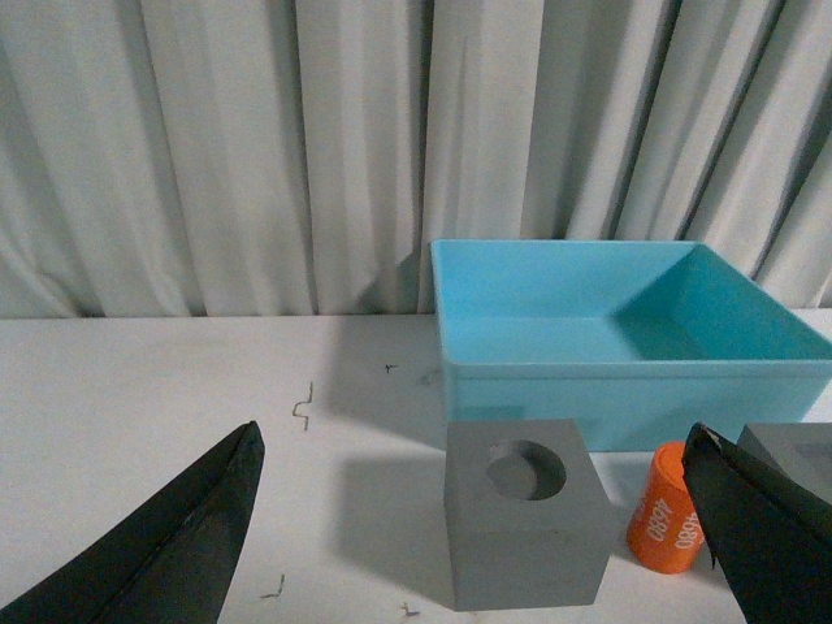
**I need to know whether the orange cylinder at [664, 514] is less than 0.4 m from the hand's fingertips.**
yes

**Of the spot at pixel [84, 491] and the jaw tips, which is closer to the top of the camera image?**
the jaw tips

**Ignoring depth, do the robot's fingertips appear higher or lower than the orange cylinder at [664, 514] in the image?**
higher

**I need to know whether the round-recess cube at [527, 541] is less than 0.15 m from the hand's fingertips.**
no

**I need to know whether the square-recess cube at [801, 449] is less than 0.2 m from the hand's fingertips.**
no

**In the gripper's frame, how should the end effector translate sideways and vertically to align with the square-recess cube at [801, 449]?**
0.239 m to the right and 0.167 m down

